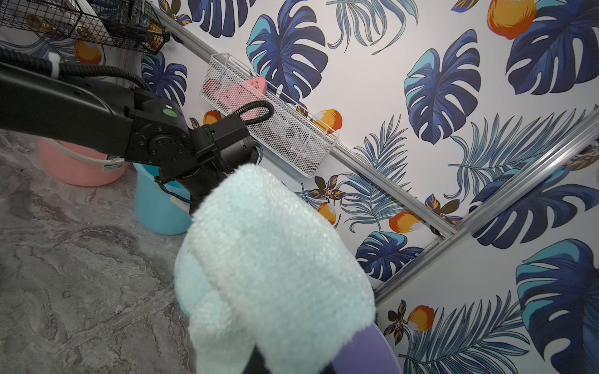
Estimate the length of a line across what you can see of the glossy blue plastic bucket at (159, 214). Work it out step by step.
True span ≈ 16.8 cm
Opposite edges: (137, 177), (174, 234)
Apparent span = √((174 − 137)² + (234 − 177)²) = 68 px
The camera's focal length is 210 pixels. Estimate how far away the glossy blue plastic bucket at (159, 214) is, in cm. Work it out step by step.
Distance from the camera = focal length × true span / apparent span = 210 × 16.8 / 68 = 51.9 cm
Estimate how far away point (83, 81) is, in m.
0.188
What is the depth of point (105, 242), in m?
0.487
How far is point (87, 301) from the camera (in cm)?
39.7
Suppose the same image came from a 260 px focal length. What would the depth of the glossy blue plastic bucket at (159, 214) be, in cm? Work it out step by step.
Distance from the camera = focal length × true span / apparent span = 260 × 16.8 / 68 = 64.2 cm
